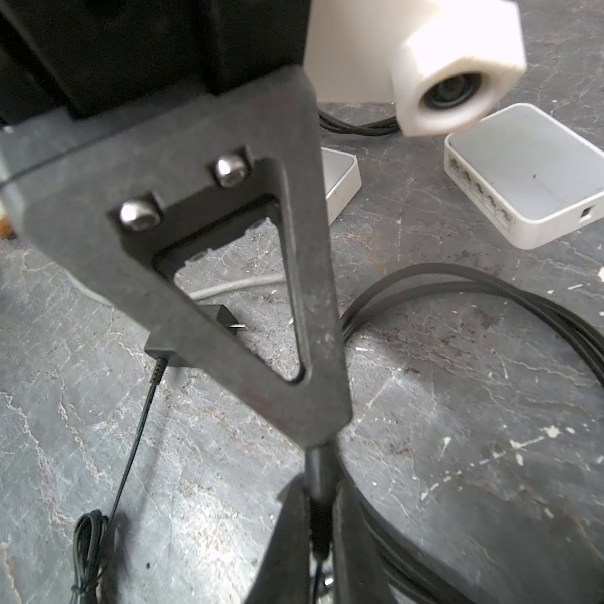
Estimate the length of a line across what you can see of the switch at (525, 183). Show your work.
True span ≈ 8.3 cm
Endpoints: (496, 228), (564, 126)
Apparent span = √((564 − 496)² + (228 − 126)²) = 123 px
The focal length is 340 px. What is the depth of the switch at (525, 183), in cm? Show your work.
Depth = focal length × true span ÷ apparent span = 340 × 8.3 ÷ 123 = 22.9 cm
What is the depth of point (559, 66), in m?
0.301
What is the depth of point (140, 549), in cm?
18.2
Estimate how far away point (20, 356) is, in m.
0.292
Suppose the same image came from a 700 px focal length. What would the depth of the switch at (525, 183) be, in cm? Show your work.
Depth = focal length × true span ÷ apparent span = 700 × 8.3 ÷ 123 = 47.2 cm
